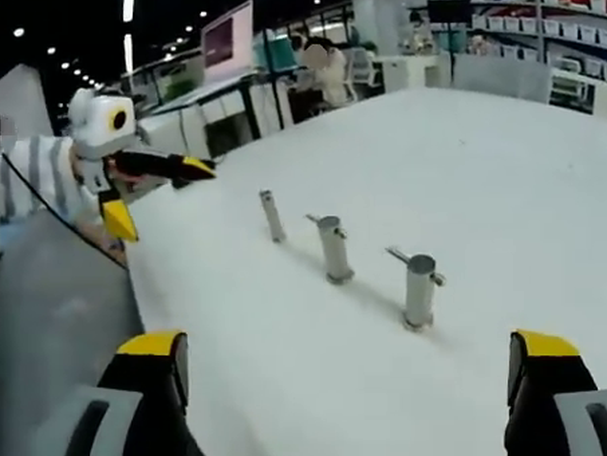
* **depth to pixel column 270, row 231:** 36.0 cm
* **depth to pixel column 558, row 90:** 222.9 cm
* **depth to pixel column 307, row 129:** 71.8 cm
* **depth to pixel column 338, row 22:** 475.4 cm
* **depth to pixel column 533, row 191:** 29.6 cm
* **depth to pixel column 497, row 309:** 18.8 cm
